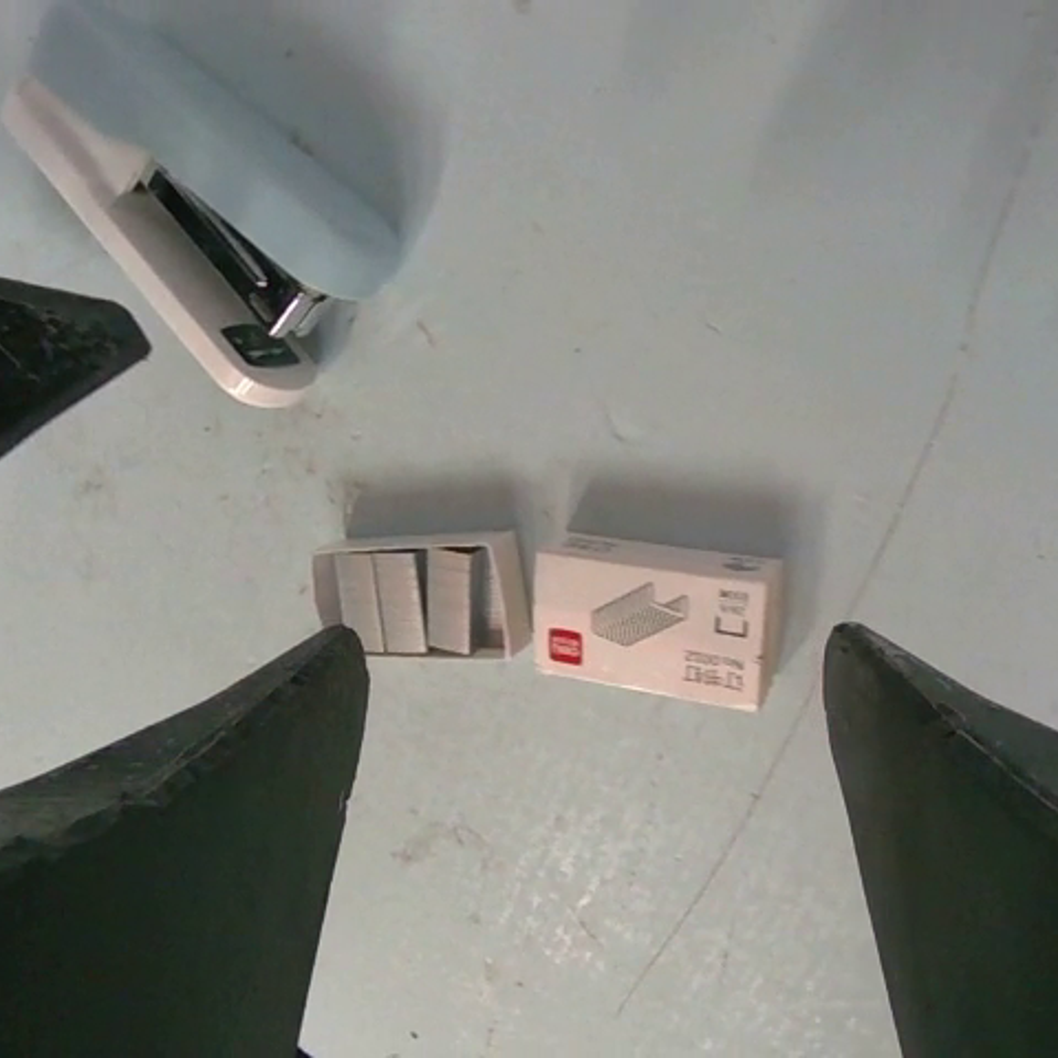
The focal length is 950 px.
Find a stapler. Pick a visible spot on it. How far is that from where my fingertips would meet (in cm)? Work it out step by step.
Where the fingertips would meet: at (589, 644), depth ≈ 14.9 cm
Stapler: at (245, 241), depth ≈ 22.4 cm
Ahead = object depth - fingertip depth = 22.4 - 14.9 = 7.5 cm
Right of the fingertips ≈ -8.2 cm
Down from the fingertips ≈ -8.6 cm
Straight-line distance = √(ahead² + right² + down²) = √(7.5² + (-8.2)² + (-8.6)²) = 14.1 cm
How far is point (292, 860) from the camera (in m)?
0.114
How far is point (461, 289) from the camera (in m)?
0.228
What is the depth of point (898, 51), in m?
0.181
